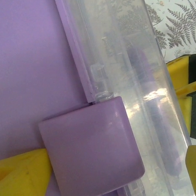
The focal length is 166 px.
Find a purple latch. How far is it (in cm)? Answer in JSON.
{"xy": [91, 149], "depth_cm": 8.9}
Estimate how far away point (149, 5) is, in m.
0.335
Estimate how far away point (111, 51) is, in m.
0.110
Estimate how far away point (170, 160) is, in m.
0.119
